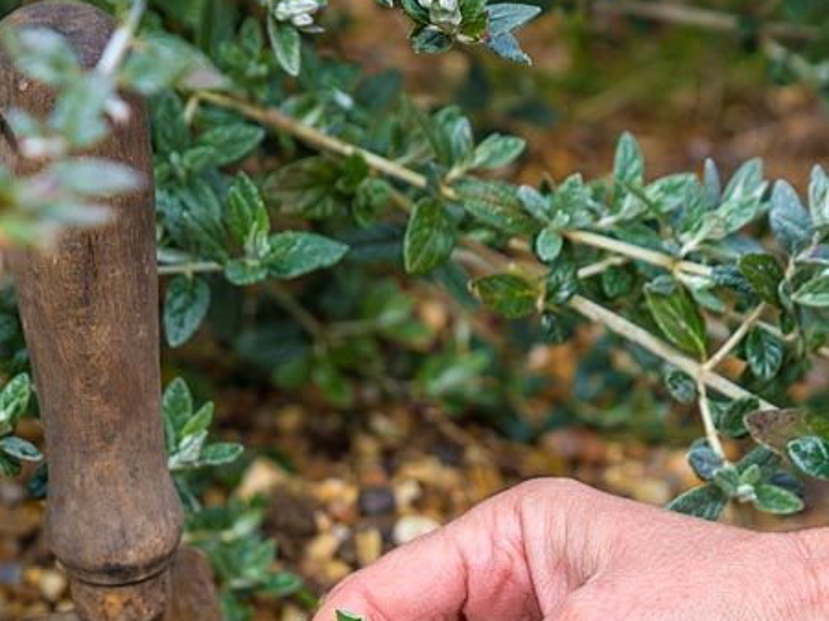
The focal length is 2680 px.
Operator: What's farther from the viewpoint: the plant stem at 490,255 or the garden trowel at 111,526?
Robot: The plant stem
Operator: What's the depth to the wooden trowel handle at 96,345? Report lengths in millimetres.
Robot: 565 millimetres
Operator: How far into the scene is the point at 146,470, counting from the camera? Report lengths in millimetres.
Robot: 589 millimetres
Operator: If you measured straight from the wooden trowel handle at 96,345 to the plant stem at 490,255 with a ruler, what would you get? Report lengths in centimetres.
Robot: 15.1 centimetres
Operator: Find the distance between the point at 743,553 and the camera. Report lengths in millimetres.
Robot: 582 millimetres
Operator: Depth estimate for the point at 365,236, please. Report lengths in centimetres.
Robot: 68.3 centimetres
